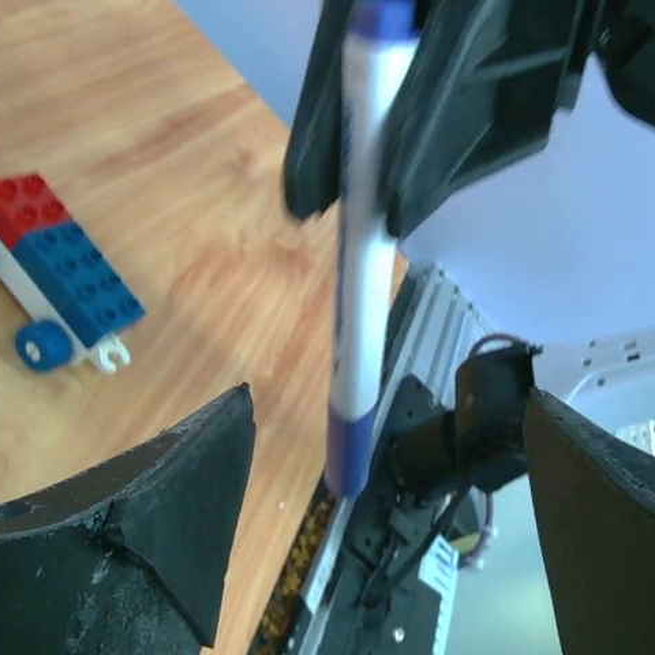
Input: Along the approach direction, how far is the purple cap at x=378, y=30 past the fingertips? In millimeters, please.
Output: Roughly 31 mm.
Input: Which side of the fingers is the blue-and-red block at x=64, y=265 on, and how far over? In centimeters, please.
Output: Around 16.6 cm to the left.
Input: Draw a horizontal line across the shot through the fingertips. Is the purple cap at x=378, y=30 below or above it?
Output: The purple cap at x=378, y=30 appears above the fingertips in the shot.
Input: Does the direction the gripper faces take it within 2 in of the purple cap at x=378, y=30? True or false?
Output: false
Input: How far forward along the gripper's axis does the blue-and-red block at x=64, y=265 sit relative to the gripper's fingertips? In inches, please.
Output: Approx. 5.2 in.
